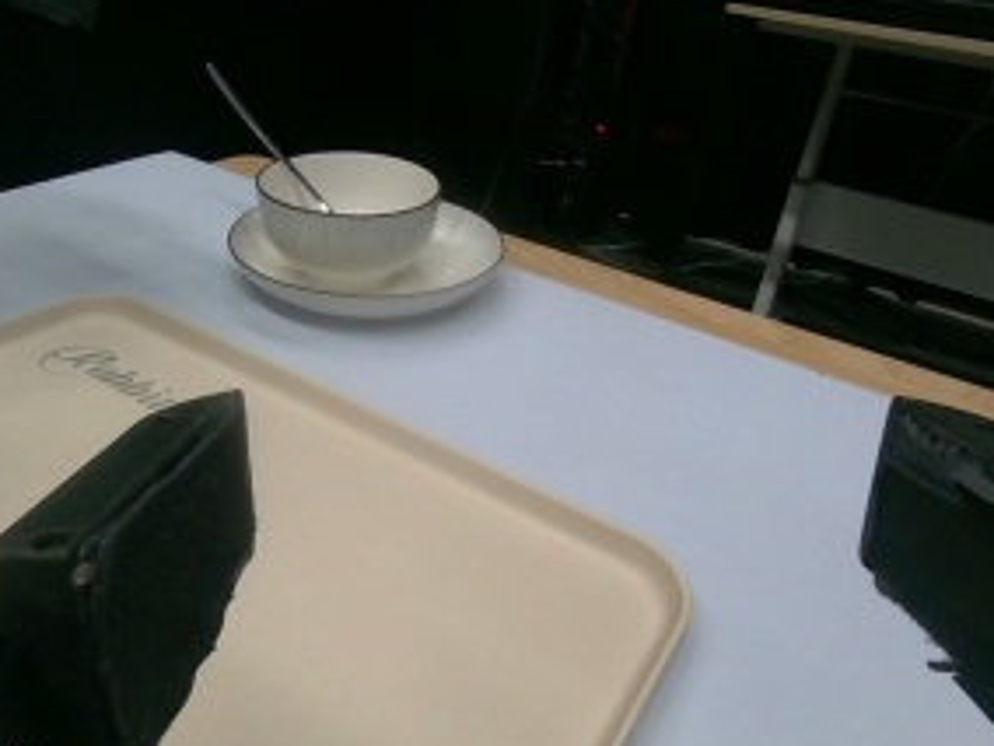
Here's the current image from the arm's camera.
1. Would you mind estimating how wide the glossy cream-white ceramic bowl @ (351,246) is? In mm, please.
101mm.
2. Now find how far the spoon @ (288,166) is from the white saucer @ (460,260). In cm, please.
12.7cm.
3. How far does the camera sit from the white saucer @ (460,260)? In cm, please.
50.9cm.
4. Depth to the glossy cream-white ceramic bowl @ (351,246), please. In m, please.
0.442m.
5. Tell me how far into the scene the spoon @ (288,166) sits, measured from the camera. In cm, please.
49.4cm.
